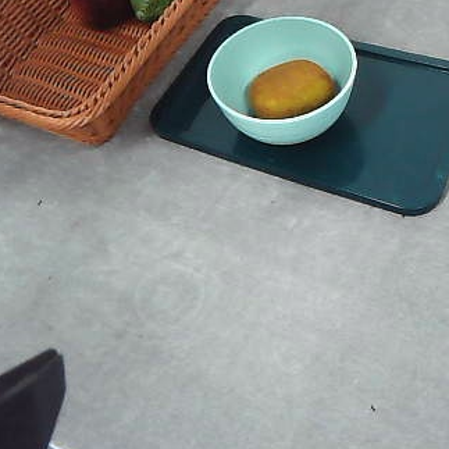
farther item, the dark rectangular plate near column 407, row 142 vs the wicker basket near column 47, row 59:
wicker basket
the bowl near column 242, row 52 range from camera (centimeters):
53.3
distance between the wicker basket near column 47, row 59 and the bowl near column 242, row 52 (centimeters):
21.5
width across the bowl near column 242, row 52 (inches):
4.7
